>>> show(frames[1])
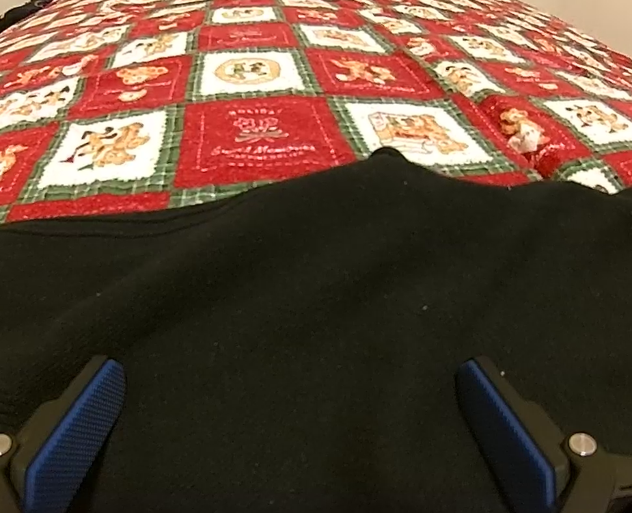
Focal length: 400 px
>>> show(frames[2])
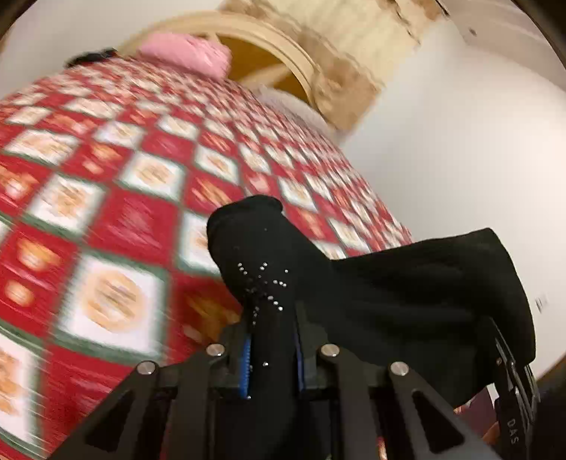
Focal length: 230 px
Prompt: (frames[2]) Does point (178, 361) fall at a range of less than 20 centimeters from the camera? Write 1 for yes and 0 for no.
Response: 1

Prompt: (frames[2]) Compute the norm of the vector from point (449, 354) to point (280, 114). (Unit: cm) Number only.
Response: 136.8

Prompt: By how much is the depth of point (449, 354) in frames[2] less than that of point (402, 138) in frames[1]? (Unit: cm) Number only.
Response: 11.1

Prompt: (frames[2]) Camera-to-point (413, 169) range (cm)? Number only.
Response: 170.1

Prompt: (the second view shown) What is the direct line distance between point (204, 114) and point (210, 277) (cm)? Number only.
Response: 51.7

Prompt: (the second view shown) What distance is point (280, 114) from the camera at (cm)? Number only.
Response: 123.7

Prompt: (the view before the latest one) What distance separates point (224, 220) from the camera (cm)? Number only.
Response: 13.1

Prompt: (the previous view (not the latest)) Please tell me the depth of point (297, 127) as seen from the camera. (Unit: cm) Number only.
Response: 22.4

